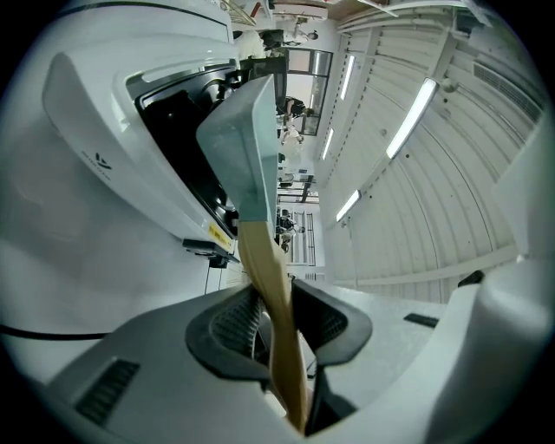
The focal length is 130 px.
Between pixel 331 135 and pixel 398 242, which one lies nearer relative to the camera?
pixel 398 242

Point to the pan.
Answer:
[246, 146]

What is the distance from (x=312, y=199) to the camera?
15.471ft

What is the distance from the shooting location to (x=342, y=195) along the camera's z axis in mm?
3608

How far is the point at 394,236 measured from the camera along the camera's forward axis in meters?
1.728

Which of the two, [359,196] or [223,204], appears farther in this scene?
[359,196]

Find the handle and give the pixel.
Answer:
(269, 285)

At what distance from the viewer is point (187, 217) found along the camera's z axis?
12.1 cm

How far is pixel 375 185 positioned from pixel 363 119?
5.487 feet

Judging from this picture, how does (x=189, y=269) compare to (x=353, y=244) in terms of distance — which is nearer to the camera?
(x=189, y=269)

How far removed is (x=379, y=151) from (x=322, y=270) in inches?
140.86

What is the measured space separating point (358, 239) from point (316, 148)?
354.1 centimetres

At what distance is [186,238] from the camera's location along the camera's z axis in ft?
0.531

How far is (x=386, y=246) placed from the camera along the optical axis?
6.157ft

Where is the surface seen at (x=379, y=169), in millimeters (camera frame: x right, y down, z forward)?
(1856, -923, 1938)

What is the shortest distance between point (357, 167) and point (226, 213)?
3549 mm

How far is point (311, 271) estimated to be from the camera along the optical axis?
153.92 inches

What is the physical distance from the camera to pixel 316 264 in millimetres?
3986

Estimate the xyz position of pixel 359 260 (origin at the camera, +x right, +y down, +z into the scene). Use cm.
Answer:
(185.3, 91.1, 259.9)
